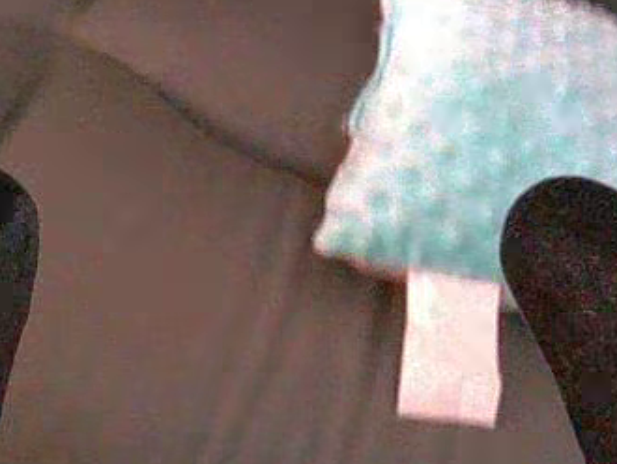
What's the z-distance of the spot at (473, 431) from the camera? 371 millimeters or so.
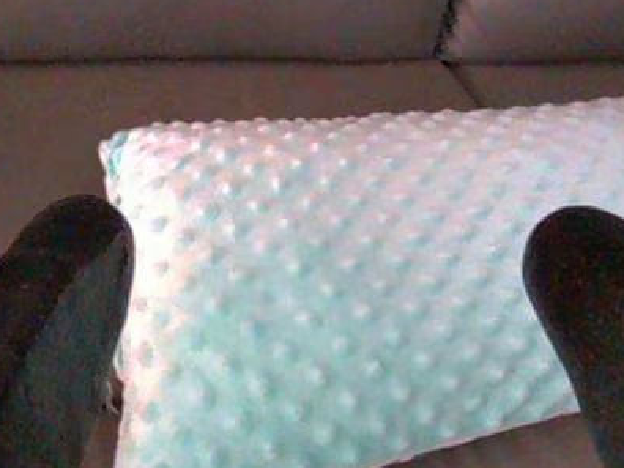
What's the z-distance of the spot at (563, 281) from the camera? 94 millimeters or so.
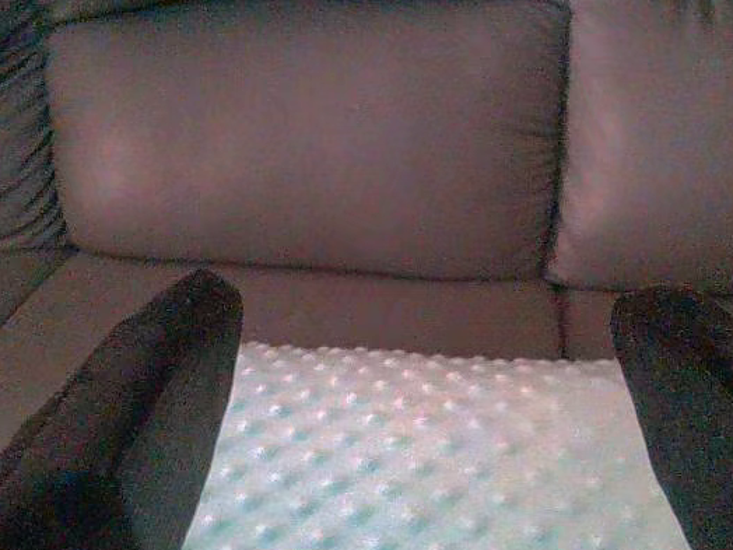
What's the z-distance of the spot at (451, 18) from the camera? 478 millimeters or so.
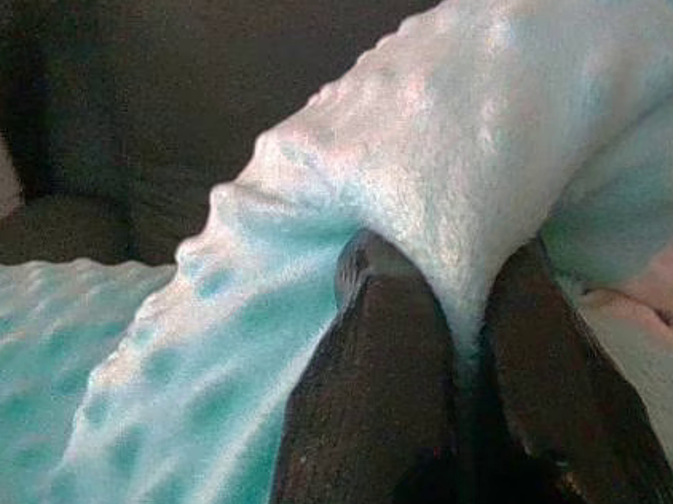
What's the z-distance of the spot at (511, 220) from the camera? 81 millimeters or so.
